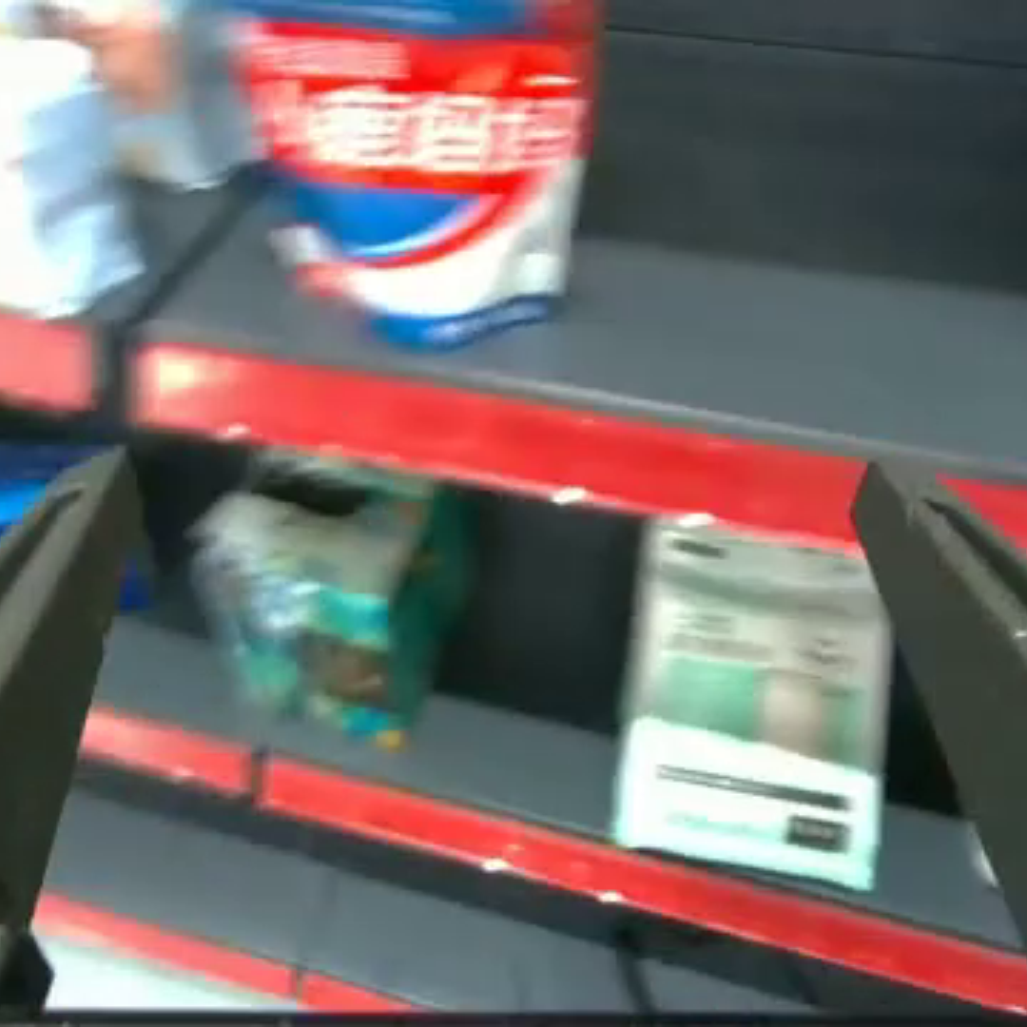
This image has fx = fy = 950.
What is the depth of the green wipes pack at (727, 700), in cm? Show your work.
True size ~ 17.3 cm
Opposite edges: (629, 688), (881, 720)
Apparent size = sqrt((881 - 629)**2 + (720 - 688)**2) = 254 px
Distance from the camera = focal length * true size / apparent size = 950 * 17.3 / 254 = 64.7 cm
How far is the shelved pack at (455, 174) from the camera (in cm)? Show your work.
True size ~ 12.8 cm
Opposite edges: (278, 174), (580, 174)
Apparent size = 580 - 278 = 302 px
Distance from the camera = focal length * true size / apparent size = 950 * 12.8 / 302 = 40.3 cm
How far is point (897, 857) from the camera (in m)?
0.67
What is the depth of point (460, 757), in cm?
70.2
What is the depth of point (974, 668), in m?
0.10
